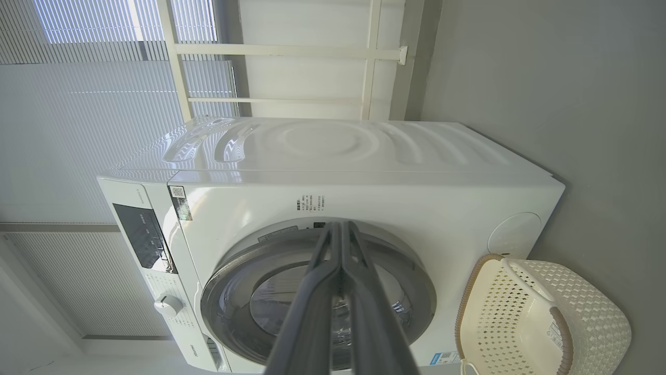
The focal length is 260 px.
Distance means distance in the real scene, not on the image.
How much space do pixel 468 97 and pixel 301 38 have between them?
64.9cm

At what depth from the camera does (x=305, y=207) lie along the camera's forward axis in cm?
39.8

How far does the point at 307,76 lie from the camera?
1019 mm

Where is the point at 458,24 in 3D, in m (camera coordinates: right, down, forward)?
(0.374, -0.472, 0.736)

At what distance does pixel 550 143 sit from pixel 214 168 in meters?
0.597

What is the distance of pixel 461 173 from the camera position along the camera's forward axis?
0.412 metres

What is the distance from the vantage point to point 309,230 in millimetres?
394

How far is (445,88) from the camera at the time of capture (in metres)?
0.823

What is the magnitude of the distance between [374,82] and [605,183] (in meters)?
0.848

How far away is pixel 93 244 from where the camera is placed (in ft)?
4.635

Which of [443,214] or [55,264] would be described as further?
[55,264]

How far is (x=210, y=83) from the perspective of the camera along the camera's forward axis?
100.8 cm

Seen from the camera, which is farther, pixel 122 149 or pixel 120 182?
pixel 122 149

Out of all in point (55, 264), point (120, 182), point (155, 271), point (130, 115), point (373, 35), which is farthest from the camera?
point (55, 264)

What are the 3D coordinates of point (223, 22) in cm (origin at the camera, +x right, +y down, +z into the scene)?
(-40.4, -60.5, 93.7)

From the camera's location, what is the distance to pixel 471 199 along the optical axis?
15.97 inches

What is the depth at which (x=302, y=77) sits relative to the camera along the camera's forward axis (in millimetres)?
1020

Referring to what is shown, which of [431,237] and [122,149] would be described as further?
[122,149]

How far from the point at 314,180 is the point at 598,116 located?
0.446 m

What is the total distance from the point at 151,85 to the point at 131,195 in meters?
0.877

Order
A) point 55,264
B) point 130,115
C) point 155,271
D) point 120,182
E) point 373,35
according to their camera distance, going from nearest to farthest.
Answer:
point 120,182, point 155,271, point 373,35, point 130,115, point 55,264

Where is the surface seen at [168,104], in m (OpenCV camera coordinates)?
(-0.694, -0.339, 1.068)

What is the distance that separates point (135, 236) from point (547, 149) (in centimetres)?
75.8
